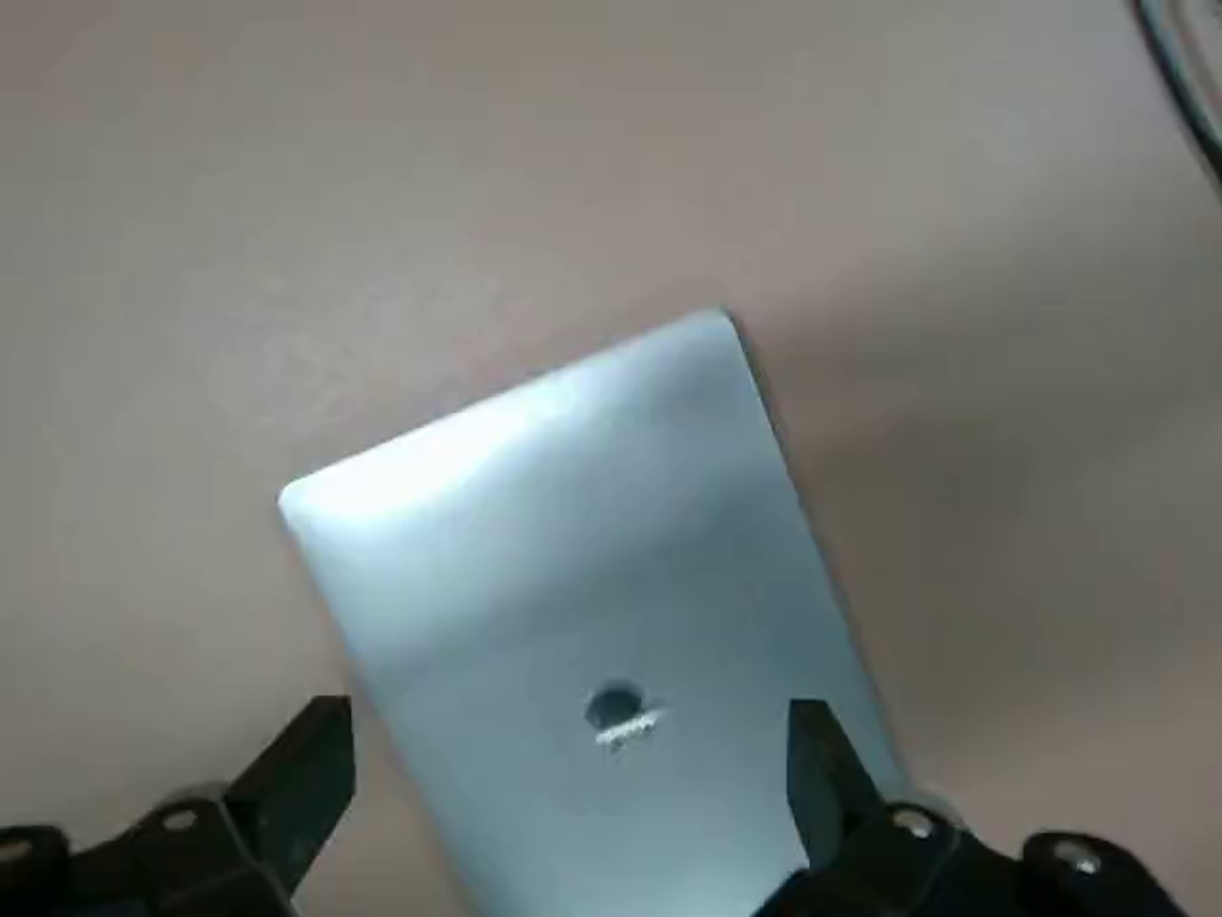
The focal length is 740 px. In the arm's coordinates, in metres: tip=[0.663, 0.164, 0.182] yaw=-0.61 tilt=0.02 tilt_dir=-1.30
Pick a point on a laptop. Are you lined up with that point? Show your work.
Laptop: pixel (575, 583)
Where the gripper would land: (596, 528)
Offset right in the image ≈ -0.009 m
Offset up in the image ≈ -0.025 m
Image right, in the arm's axes = (cos(yaw), sin(yaw)) = (cos(-0.61), sin(-0.61)) = (0.820, -0.573)
Image up, in the arm's axes = (-sin(yaw), cos(yaw)) = (0.573, 0.820)
Move = offset right × image right + offset up × image up = -0.009 × (0.820, -0.573) + (-0.025) × (0.573, 0.820) = (-0.022, -0.015) m
Goal = tip + move = (0.663, 0.164) + (-0.022, -0.015) = (0.641, 0.149) m
Distance to move = √((-0.022)² + (-0.015)²) = 0.027 m
Lined up (within 0.02 m)? 0.027 ≥ 0.02, so no
